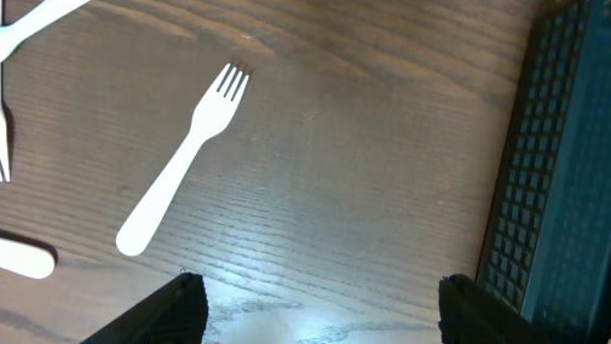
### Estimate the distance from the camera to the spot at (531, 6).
11.5 in.

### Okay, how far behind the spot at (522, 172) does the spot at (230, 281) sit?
1.6 in.

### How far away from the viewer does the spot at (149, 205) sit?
11.7 in.

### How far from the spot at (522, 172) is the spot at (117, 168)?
11.5 in.

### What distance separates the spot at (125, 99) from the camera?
11.5 in.

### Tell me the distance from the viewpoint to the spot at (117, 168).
11.7 in.

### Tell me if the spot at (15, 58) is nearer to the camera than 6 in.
Nope.

